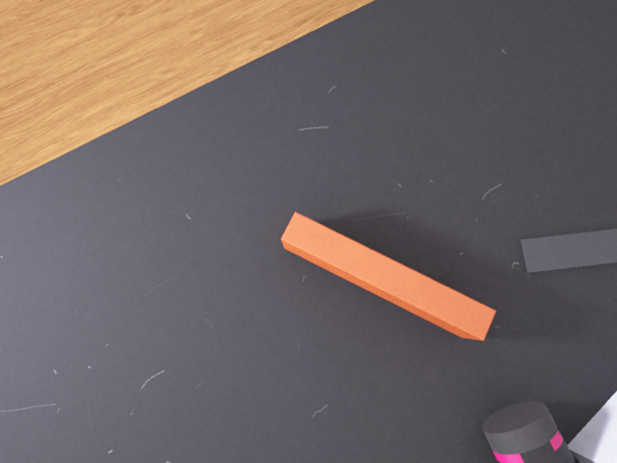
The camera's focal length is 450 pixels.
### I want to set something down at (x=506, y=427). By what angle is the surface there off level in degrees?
Around 89 degrees

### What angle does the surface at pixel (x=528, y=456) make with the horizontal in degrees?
Around 24 degrees

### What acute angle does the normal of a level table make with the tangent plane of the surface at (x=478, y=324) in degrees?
Around 90 degrees

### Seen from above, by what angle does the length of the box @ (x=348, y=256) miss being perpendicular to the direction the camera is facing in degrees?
Around 27 degrees

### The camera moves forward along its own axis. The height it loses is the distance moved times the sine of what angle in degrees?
Around 79 degrees

